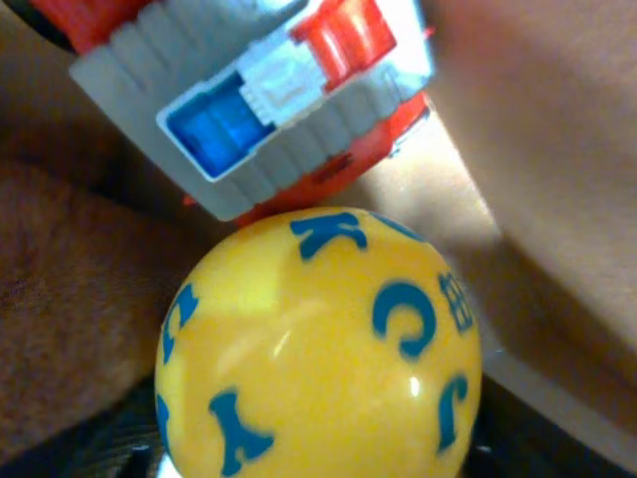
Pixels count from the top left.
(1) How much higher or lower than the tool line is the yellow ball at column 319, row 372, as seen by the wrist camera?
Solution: up 27 mm
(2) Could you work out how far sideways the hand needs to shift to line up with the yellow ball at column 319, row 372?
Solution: right 3 mm
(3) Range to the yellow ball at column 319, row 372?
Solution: 62 mm
